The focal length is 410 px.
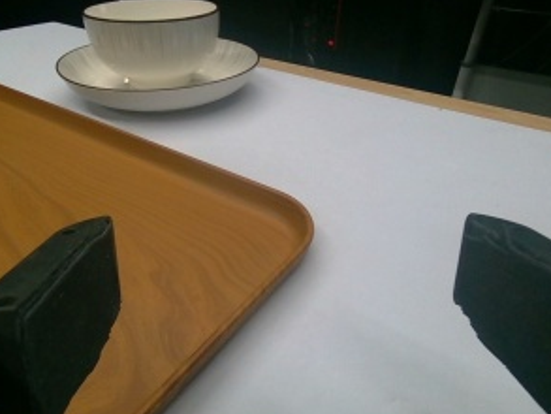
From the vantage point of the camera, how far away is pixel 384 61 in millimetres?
1752

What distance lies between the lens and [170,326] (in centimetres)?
15.9

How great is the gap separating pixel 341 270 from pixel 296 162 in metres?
0.104

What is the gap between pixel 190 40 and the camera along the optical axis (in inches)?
12.70

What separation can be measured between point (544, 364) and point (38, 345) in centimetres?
8.5

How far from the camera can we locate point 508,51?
1598 millimetres

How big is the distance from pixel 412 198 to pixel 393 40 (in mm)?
1644

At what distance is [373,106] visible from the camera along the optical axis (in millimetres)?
374

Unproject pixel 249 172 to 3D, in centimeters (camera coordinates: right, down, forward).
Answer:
(-1.7, -2.3, 26.6)

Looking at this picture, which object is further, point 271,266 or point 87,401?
point 271,266

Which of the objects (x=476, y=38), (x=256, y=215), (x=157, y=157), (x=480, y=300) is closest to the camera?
(x=480, y=300)

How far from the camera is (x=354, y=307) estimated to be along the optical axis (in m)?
0.177

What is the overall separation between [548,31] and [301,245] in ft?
5.778

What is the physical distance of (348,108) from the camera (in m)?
0.368

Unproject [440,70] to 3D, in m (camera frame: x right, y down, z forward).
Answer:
(0.648, -0.536, 1.641)

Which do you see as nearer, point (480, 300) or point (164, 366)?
point (480, 300)

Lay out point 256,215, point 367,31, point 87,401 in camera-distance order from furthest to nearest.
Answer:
point 367,31
point 256,215
point 87,401

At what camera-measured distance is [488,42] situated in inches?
62.80

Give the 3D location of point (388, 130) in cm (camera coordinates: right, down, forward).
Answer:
(8.9, -6.1, 33.1)

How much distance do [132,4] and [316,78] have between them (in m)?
0.226

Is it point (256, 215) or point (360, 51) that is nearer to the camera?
point (256, 215)

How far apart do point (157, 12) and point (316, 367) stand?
0.369m

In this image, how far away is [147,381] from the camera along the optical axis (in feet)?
0.457
